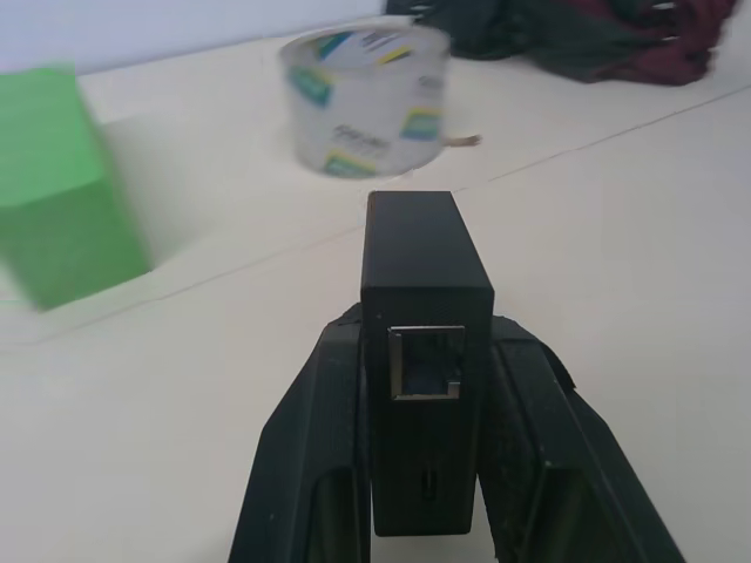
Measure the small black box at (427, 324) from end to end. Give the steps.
Physical span ≈ 6.8 cm
Edges: (427, 192), (427, 534)
Span in the image = 534 − 192 = 342 px
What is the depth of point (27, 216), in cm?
17.2
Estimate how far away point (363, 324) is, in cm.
7.0
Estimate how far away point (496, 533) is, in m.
0.071
